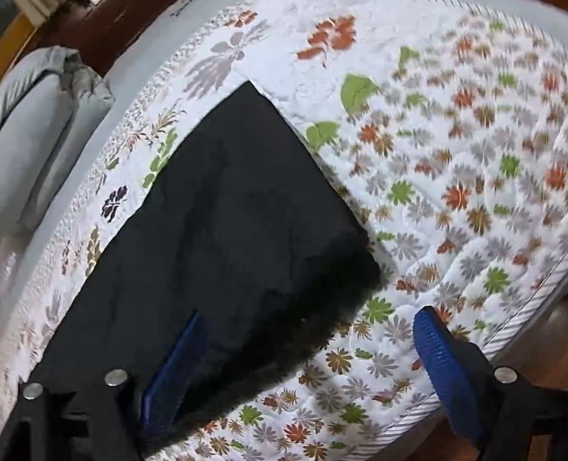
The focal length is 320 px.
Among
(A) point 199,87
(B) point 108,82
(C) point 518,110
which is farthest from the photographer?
(B) point 108,82

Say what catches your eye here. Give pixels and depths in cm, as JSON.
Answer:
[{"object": "pants", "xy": [232, 235], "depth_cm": 18.4}]

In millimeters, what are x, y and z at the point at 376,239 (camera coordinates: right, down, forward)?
(46, 5, 157)

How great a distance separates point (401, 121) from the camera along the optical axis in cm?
17.2

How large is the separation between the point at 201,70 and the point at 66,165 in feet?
2.507

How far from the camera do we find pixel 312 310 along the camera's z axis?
0.507 feet

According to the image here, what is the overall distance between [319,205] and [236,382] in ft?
0.391

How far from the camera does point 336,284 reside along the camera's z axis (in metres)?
0.151

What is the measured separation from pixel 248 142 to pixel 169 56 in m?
0.678

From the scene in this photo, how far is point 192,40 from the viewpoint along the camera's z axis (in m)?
0.625

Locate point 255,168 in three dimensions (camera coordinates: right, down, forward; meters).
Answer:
(-0.018, -0.038, 0.194)

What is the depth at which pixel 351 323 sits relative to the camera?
157mm

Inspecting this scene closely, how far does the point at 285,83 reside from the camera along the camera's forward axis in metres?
0.266

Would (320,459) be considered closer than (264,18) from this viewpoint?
Yes

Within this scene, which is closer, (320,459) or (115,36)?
(320,459)

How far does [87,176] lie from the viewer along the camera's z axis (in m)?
0.723

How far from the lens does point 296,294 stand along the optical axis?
147 mm

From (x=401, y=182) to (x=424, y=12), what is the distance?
0.609ft
